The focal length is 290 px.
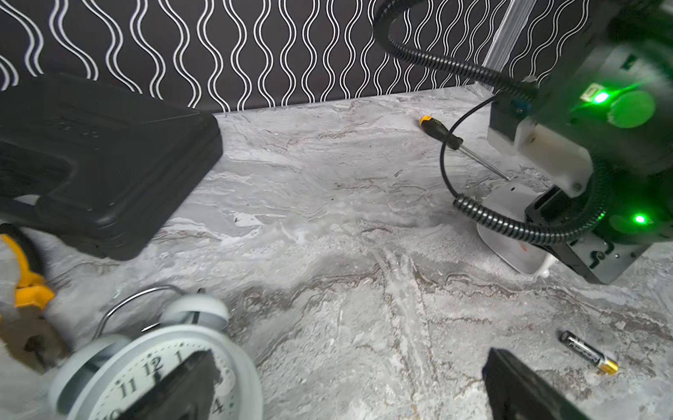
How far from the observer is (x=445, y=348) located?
0.280 metres

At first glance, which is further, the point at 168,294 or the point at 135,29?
the point at 135,29

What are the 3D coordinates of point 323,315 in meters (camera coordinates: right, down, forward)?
(-0.013, 0.098, 0.289)

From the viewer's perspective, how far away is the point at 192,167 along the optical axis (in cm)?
34.5

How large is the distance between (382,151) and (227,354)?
0.366 metres

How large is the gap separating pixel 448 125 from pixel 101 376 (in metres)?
0.593

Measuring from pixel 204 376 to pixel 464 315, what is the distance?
28.4cm

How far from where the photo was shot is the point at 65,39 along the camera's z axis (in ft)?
1.245

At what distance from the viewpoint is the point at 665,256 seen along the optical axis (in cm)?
40.4

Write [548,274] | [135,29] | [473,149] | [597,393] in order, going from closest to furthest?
[597,393], [548,274], [135,29], [473,149]

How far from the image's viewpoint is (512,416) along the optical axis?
81mm

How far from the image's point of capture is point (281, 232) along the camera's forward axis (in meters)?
0.347

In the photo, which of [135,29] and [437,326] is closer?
[437,326]

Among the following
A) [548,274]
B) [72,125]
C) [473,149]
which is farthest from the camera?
[473,149]

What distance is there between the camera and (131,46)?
409 millimetres

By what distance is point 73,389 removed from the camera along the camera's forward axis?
0.640 feet

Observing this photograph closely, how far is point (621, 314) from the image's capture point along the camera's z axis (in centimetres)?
33.1

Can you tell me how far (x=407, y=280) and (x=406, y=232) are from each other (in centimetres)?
6.8

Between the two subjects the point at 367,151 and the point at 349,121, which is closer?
the point at 367,151

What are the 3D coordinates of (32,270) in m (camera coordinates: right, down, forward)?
(-0.265, 0.050, 0.268)

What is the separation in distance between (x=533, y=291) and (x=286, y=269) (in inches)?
11.64

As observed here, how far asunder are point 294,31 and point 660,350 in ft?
2.113

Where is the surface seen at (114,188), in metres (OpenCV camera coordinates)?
(-0.202, -0.018, 0.275)
